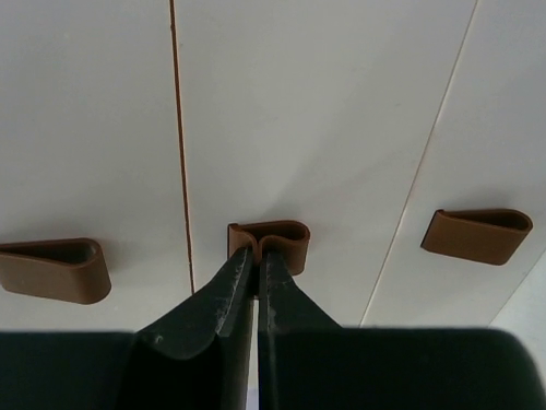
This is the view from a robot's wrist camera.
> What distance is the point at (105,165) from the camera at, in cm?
11.9 cm
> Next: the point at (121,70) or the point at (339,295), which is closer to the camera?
The point at (121,70)
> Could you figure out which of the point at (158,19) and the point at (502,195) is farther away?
The point at (502,195)
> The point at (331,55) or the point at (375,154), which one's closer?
The point at (331,55)
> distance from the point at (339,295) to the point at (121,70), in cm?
12.1 cm
